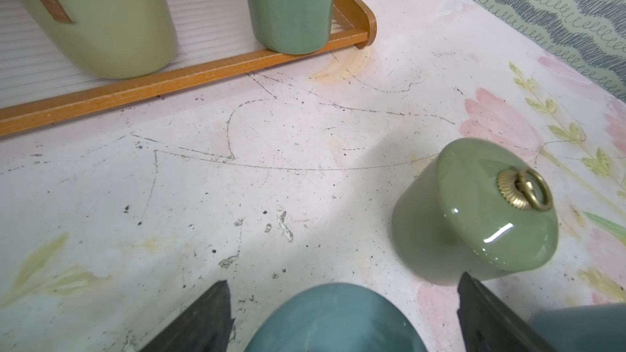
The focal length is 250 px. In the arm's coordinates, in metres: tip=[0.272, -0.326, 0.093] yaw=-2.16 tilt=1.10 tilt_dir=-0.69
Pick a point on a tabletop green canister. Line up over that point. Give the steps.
Tabletop green canister: at (474, 216)
Spot straight below the gripper: (346, 294)
Error right in the picture ≈ 0.066 m
Error up in the picture ≈ 0.034 m
Picture right, in the arm's axes = (cos(yaw), sin(yaw)) = (cos(-2.16), sin(-2.16)) = (-0.556, -0.831)
Picture up, in the arm's axes = (-sin(yaw), cos(yaw)) = (0.831, -0.556)
Move = error right * picture right + error up * picture up = 0.066 * (-0.556, -0.831) + 0.034 * (0.831, -0.556) = (-0.008, -0.074) m
Goal = tip + move = (0.272, -0.326) + (-0.008, -0.074) = (0.264, -0.400) m
Distance to move = sqrt((-0.008)^2 + (-0.074)^2) = 0.074 m
Lined up before the move (within 0.02 m)? 0.074 >= 0.02, so no
